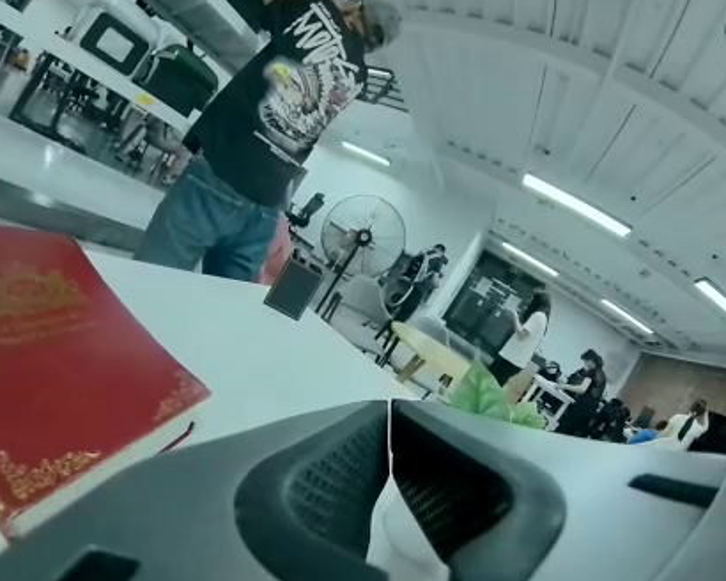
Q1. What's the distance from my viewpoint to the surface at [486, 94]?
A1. 2.15 metres

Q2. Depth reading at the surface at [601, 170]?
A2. 1.99 metres

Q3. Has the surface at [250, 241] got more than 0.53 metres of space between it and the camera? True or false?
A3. True

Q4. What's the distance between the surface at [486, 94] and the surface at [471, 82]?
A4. 0.20 metres

